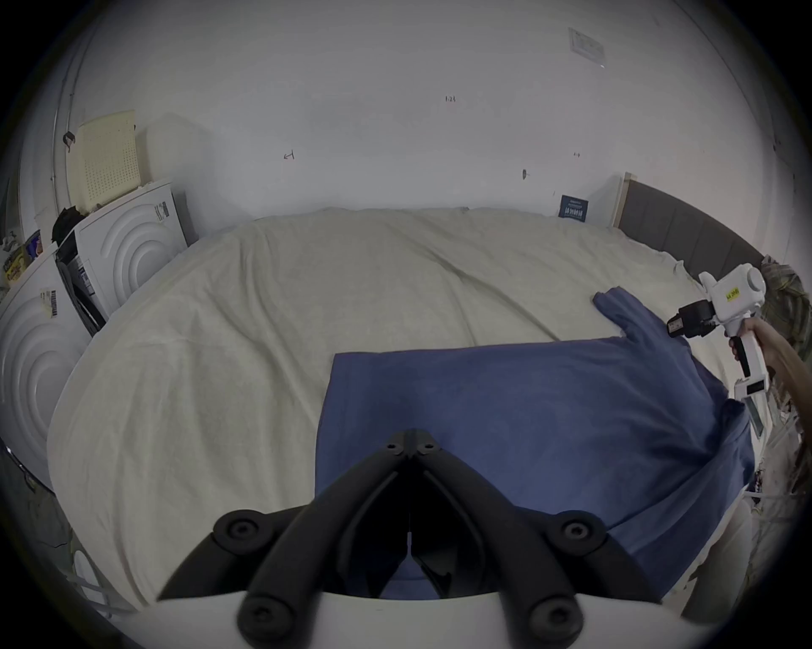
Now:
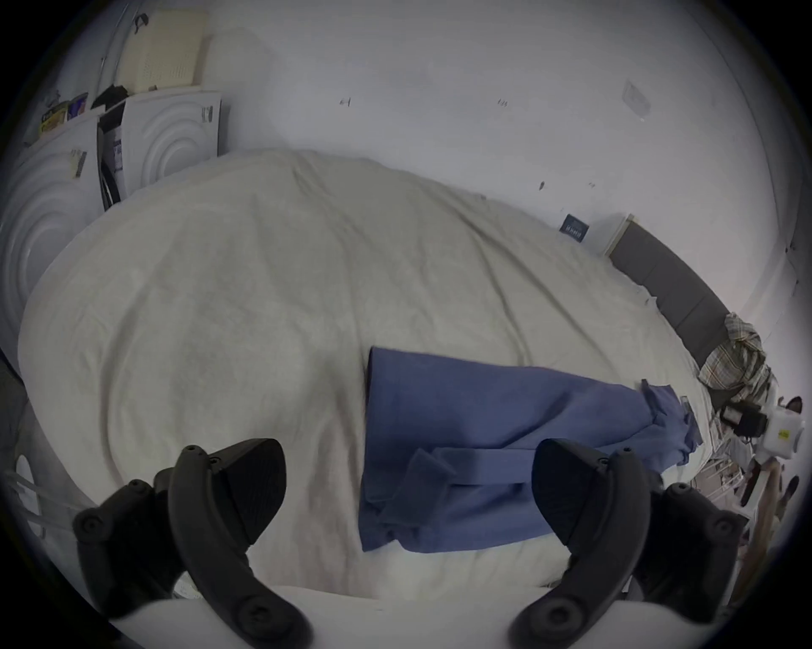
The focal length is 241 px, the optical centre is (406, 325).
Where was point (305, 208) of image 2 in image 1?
[241, 320]
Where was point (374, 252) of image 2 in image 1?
[311, 375]
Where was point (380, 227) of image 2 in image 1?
[323, 324]
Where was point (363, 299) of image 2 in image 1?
[296, 467]
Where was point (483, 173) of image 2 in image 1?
[456, 182]
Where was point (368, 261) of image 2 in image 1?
[302, 396]
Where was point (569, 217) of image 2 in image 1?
[564, 198]
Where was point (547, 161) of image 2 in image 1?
[521, 146]
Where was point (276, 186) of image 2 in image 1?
[220, 289]
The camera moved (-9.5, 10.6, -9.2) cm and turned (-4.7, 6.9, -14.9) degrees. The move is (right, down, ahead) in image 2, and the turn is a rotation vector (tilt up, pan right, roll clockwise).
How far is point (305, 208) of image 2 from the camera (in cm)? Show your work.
Same point in image 1: (241, 320)
Lens distortion: too large to triangulate
Depth ≈ 36.7 cm
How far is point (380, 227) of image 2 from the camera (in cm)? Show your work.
Same point in image 1: (323, 324)
Lens distortion: small
Without the rotation = (323, 324) rotated by (4.7, -6.9, 14.9) degrees = (294, 277)
Shift in x = 294 − 380 = -86 px
Pixels from centre = 294 − 406 = -112 px
Depth = (focal length × move right − pixels from centre × move ahead) / shift = (241 × (-9.5) − (-112) × (-9.2)) / (-86) = (-2289.5 − 1030.4) / (-86) = -3319.9 / (-86) = 38.6 cm
